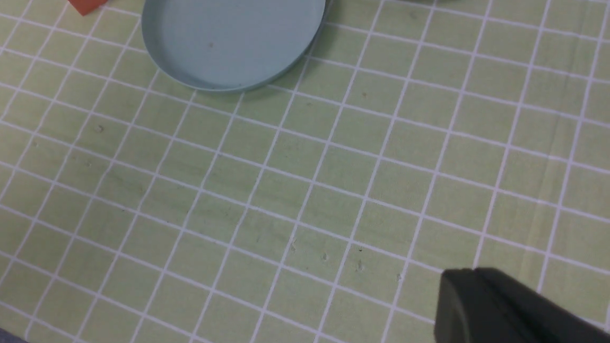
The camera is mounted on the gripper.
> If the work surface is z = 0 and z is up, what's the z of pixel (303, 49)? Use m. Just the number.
0.018
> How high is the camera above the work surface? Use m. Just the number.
0.397
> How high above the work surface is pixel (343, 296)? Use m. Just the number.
0.000
